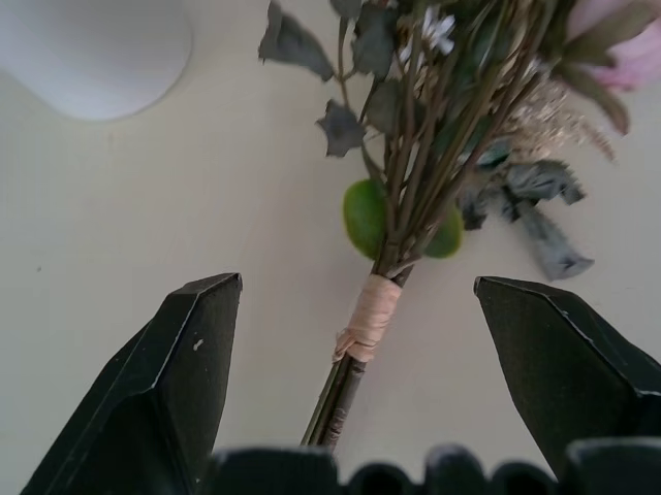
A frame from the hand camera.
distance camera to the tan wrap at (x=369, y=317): 5.1 in
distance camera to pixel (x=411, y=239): 5.4 in
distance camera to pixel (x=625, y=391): 2.3 in
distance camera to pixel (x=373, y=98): 5.3 in
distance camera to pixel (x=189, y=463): 2.5 in
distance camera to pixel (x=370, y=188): 5.5 in
